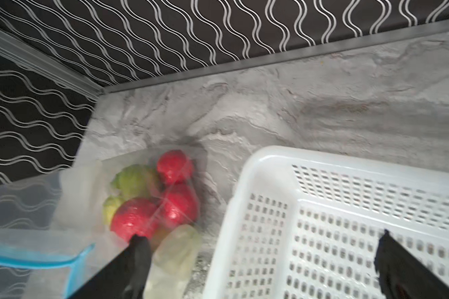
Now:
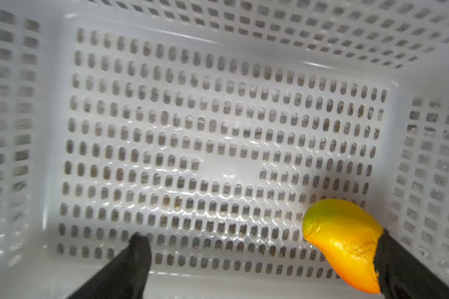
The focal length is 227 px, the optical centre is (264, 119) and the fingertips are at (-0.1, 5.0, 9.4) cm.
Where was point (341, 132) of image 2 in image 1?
out of view
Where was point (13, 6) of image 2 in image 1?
[282, 199]
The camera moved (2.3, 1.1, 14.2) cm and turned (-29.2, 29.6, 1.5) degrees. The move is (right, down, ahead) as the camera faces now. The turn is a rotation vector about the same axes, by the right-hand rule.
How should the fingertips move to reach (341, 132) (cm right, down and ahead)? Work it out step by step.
Same point in image 1: out of view, so can't triangulate
Depth by eye ≈ 19.8 cm
Right of the camera = (x − centre x) × depth / focal length = (341 − 264) × 19.8 / 227 = 6.7 cm
Down from the camera = (y − centre y) × depth / focal length = (132 − 119) × 19.8 / 227 = 1.1 cm
Offset = (right, down, depth) − fingertips = (6.7, 1.1, 19.8) − (-0.1, 5.0, 9.4) = (6.8, -3.9, 10.4) cm
Between the fingers? no
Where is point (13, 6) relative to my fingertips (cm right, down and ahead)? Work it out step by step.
Same point in image 1: (282, 199)
Lens distortion: small
Corrected for the turn = (282, 199) rotated by (29.2, -29.6, -1.5) degrees = (158, 80)
Parallax in x = 158 − 13 = 145 px
Pixels from centre = 158 − 264 = -106 px
Depth = (focal length × move right − pixels from centre × move ahead) / parallax = (227 × 2.3 − (-106) × 14.2) / 145 = (522.1 − (-1505.2)) / 145 = 2027.3 / 145 = 14.0 cm
Right of the camera ≈ -15.5 cm
Down from the camera ≈ -6.6 cm
Offset = (right, down, depth) − fingertips = (-15.5, -6.6, 14.0) − (-0.1, 5.0, 9.4) = (-15.4, -11.6, 4.6) cm
Between the fingers? no
